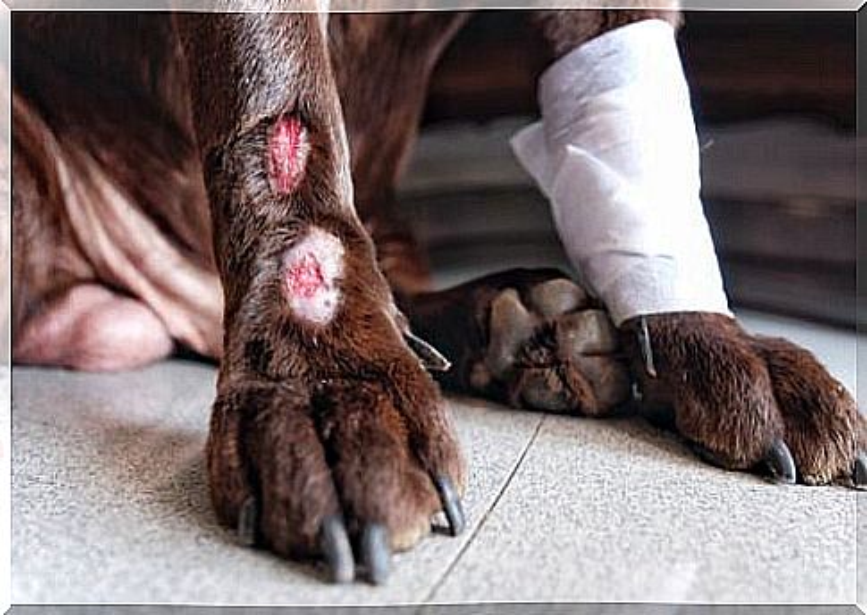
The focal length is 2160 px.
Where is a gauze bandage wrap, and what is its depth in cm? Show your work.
Location: (626, 174)
Endpoints: (597, 38), (658, 310)
Apparent size = √((658 − 597)² + (310 − 38)²) = 279 px
Real size ≈ 10.5 cm
Depth = focal length × real size / apparent size = 2160 × 10.5 / 279 = 81.3 cm
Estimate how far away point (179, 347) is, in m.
0.941
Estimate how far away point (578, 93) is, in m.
0.841
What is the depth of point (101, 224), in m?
0.936
